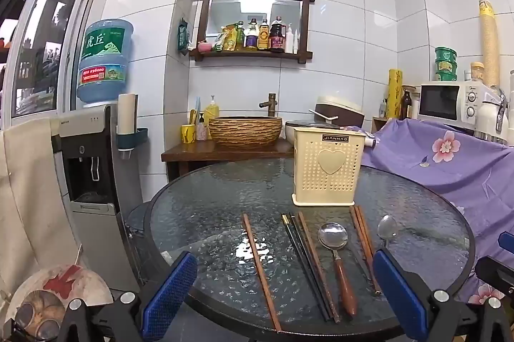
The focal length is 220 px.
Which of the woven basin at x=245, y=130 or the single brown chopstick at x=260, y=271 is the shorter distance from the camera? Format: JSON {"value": "single brown chopstick"}
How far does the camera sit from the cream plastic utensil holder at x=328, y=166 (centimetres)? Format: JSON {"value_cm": 42.8}
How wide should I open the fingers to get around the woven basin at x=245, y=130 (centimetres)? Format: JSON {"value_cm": 14.6}
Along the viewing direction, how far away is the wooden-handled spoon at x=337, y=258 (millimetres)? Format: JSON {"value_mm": 283}
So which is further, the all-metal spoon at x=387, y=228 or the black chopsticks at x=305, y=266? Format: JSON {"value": "all-metal spoon"}
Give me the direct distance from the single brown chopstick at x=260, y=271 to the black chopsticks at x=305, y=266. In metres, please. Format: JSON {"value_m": 0.059}
